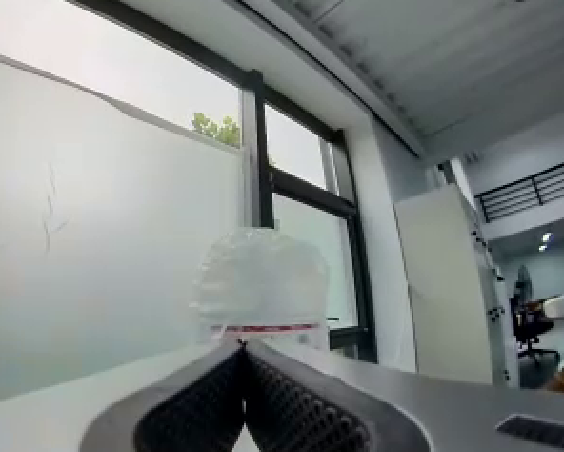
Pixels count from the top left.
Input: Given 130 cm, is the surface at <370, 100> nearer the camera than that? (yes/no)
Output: No
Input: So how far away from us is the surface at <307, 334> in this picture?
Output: 49 cm
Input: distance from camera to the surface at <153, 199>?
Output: 100 cm
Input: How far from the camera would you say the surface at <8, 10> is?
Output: 64 cm
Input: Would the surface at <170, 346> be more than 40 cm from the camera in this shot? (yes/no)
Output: Yes
